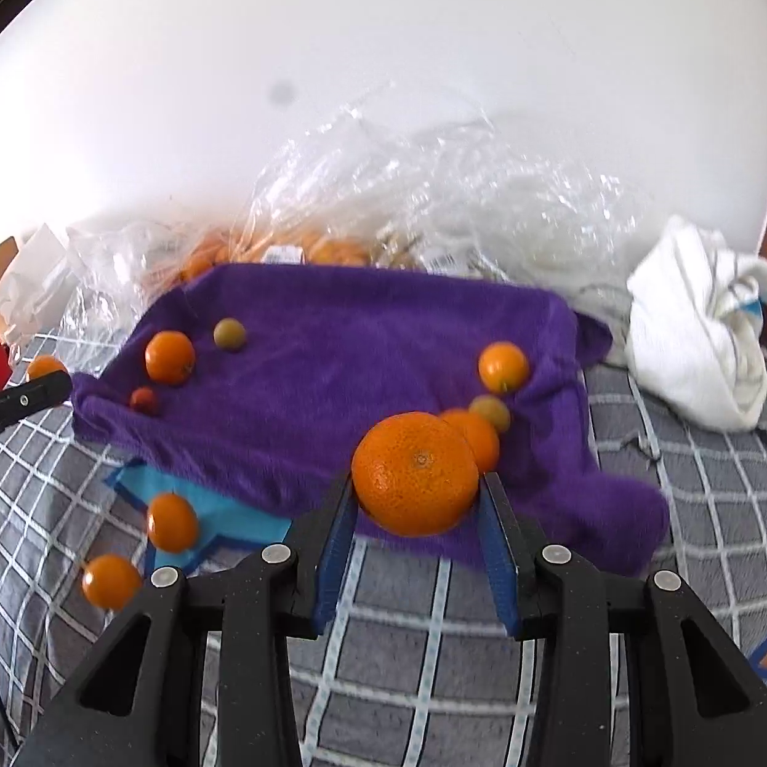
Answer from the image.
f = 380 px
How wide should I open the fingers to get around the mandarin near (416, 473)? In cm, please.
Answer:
I'd put it at 3.6cm.
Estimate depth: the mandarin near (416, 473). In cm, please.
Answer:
Looks like 10.6cm.
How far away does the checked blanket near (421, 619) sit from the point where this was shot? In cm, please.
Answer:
14.9cm from the camera.
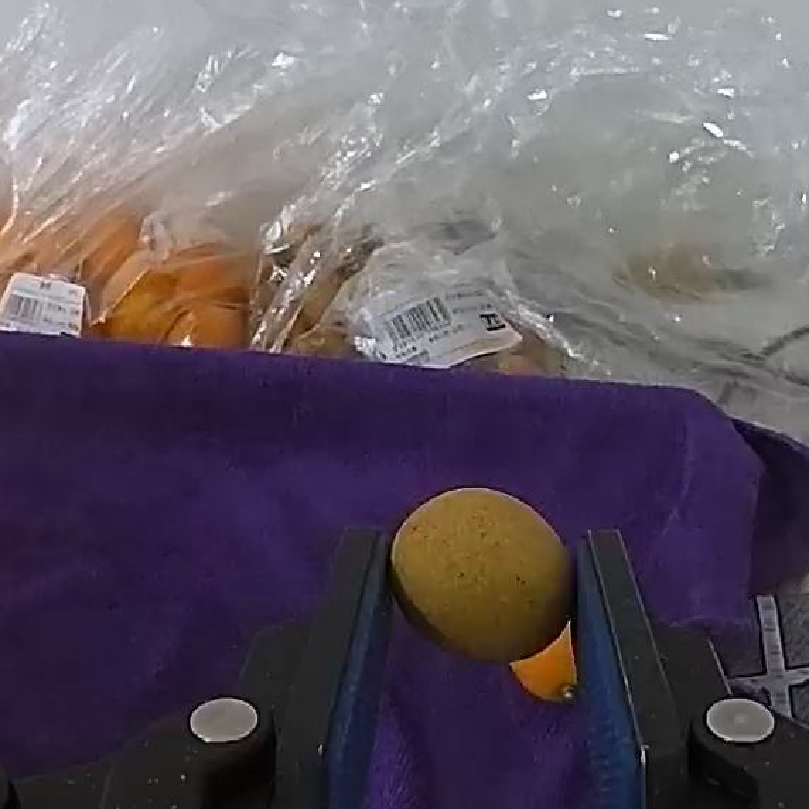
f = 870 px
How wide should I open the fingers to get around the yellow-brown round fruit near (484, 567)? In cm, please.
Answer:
I'd put it at 2.2cm.
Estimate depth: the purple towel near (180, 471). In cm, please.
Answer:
Looks like 29.7cm.
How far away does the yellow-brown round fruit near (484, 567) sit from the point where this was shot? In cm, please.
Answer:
11.0cm from the camera.
